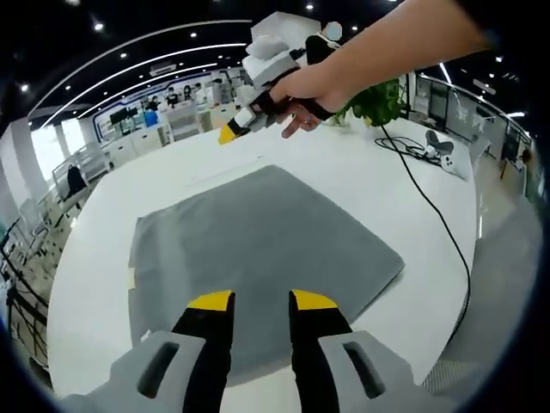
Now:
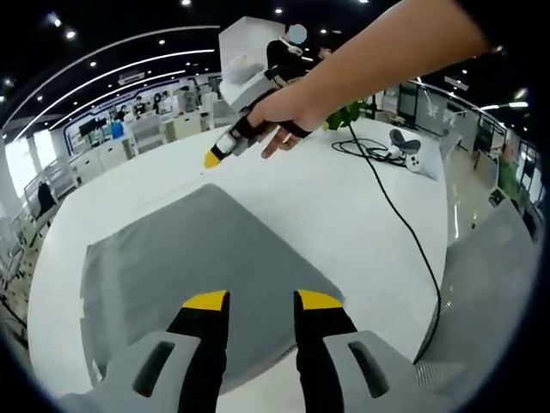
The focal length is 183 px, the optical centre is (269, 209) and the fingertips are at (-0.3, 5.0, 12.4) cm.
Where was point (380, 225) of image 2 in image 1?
[415, 219]
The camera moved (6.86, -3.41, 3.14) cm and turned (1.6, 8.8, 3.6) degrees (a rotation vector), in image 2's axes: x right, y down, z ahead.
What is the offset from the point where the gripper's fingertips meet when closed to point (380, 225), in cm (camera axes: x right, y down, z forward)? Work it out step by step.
In image 1: (415, 219)
Lens distortion: too large to triangulate
Depth ~ 28.9 cm
Right of the camera ~ 20.2 cm
Down from the camera ~ 2.9 cm
Offset = (right, down, depth) - fingertips = (20.2, 2.9, 28.9) - (-0.3, 5.0, 12.4) = (20.5, -2.1, 16.5) cm
Between the fingers? no
